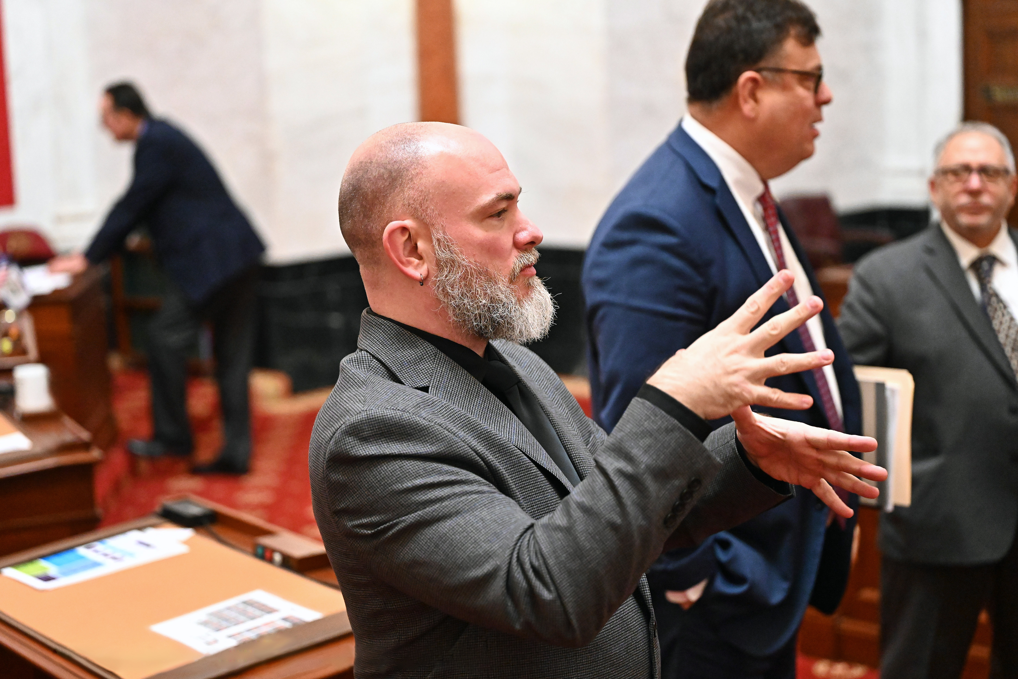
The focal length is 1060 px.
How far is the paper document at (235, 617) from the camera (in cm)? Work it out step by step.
Edge pixels: (150, 628), (322, 614)
Real span ≈ 29.3 cm
Span in the image = √((322 - 150)² + (628 - 614)²) = 173 px
Depth = focal length × real span / span in the image = 1060 × 29.3 / 173 = 179.5 cm
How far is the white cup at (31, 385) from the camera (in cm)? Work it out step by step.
Edge pixels: (34, 363), (34, 414)
Real span ≈ 14.8 cm
Span in the image = 414 - 363 = 51 px
Depth = focal length × real span / span in the image = 1060 × 14.8 / 51 = 307.6 cm
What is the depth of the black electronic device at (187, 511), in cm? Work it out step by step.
Edge pixels: (163, 503), (212, 522)
Real span ≈ 11.6 cm
Span in the image = √((212 - 163)² + (522 - 503)²) = 53 px
Depth = focal length × real span / span in the image = 1060 × 11.6 / 53 = 232.0 cm
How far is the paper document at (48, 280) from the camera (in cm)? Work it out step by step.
Edge pixels: (23, 282), (71, 275)
Real span ≈ 25.0 cm
Span in the image = √((71 - 23)² + (282 - 275)²) = 49 px
Depth = focal length × real span / span in the image = 1060 × 25.0 / 49 = 540.8 cm
